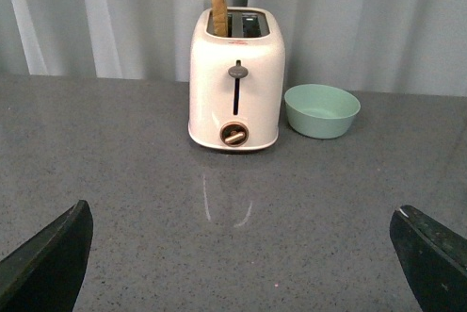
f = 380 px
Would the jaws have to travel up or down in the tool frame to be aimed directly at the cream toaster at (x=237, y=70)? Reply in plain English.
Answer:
To aim directly at the cream toaster at (x=237, y=70), the end effector must shift, in its own frame, down.
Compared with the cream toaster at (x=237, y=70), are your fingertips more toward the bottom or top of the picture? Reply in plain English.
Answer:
The fingertips are closer to the bottom edge than the cream toaster at (x=237, y=70).
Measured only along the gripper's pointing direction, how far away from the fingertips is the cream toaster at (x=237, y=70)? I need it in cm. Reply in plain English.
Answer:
The approach-axis offset between the TCP and the cream toaster at (x=237, y=70) is 36.2cm.
